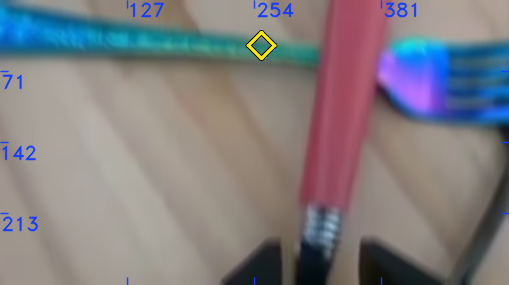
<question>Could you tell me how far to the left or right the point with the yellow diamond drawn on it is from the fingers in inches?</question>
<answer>0.7 to the left</answer>
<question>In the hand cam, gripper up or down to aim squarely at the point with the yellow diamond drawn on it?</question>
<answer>up</answer>
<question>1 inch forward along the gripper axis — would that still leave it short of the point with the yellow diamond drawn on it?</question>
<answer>yep</answer>
